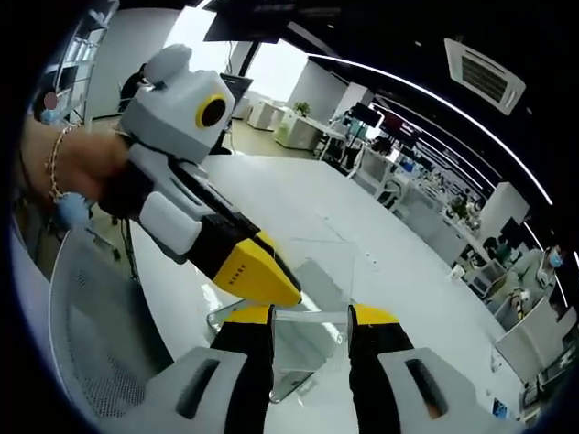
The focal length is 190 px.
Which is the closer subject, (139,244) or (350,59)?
(139,244)

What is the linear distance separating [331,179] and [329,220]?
473 mm

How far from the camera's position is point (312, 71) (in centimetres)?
456.6

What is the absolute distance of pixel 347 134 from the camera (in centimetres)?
415.0

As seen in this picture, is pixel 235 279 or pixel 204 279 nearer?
pixel 235 279

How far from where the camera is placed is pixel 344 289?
0.114 meters

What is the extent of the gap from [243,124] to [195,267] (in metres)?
5.159

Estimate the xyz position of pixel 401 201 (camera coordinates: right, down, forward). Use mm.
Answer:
(1296, -181, 1967)

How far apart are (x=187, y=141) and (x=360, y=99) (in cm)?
662.3

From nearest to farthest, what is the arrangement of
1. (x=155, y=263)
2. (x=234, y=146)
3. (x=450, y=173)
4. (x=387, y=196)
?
(x=155, y=263) < (x=387, y=196) < (x=234, y=146) < (x=450, y=173)

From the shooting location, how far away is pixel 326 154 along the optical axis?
169.78 inches

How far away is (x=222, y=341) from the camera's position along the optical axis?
6.6cm

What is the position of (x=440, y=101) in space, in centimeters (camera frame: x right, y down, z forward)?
(325.4, -262.1, 269.0)

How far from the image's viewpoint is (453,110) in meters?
2.880

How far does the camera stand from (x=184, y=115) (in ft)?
0.306

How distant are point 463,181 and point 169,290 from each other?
6.733 meters

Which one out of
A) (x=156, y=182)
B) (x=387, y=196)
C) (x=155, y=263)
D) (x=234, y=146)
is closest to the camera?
(x=156, y=182)

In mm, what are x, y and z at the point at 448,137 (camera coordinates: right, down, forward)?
(4843, -2515, 4072)

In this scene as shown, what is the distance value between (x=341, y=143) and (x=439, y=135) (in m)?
3.535

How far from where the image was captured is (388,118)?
2.354m

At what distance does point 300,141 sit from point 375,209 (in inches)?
143.65

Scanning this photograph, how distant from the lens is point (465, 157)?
384.2 cm
